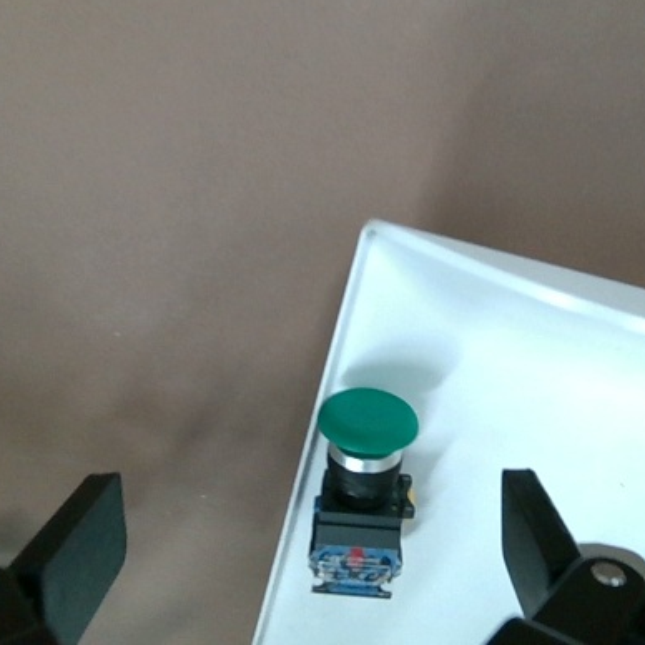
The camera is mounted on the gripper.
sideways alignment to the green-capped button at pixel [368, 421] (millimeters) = right 16
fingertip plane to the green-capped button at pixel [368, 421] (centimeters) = 7
